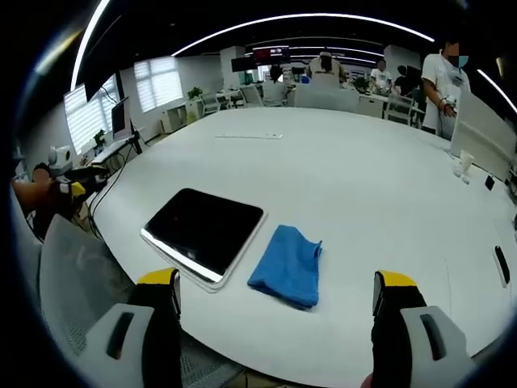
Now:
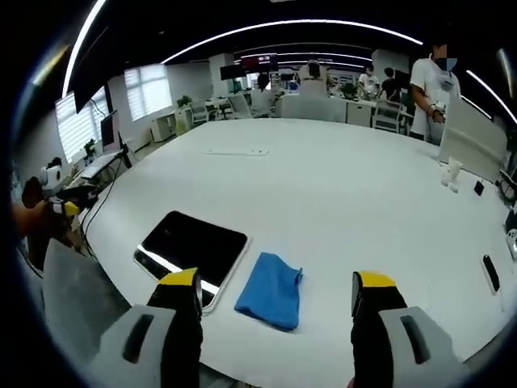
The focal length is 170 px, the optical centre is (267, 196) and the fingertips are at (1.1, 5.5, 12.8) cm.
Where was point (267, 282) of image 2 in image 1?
[284, 255]
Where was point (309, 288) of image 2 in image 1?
[328, 264]
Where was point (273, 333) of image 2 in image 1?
[289, 311]
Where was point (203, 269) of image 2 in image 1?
[213, 244]
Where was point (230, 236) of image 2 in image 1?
[245, 210]
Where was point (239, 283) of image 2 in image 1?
[254, 256]
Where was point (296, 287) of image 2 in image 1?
[315, 261]
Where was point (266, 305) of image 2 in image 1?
[282, 280]
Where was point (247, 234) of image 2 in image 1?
[263, 209]
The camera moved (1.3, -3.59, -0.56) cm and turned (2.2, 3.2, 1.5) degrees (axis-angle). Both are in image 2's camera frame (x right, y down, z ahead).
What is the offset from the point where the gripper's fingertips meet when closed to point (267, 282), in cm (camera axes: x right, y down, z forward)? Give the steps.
In image 1: (284, 255)
Lens distortion: too large to triangulate
Depth ≈ 21.8 cm
Right of the camera ≈ 0.0 cm
Down from the camera ≈ 12.1 cm
From the fingertips = (right, down, depth) - fingertips = (0.0, 12.1, 21.8) - (1.1, 5.5, 12.8) = (-1.1, 6.6, 9.0) cm
Between the fingers? no
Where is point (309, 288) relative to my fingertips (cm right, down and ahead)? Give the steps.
In image 1: (328, 264)
Lens distortion: too large to triangulate
Depth ≈ 22.0 cm
Right of the camera ≈ 6.3 cm
Down from the camera ≈ 13.7 cm
From the fingertips = (right, down, depth) - fingertips = (6.3, 13.7, 22.0) - (1.1, 5.5, 12.8) = (5.2, 8.2, 9.2) cm
Between the fingers? no
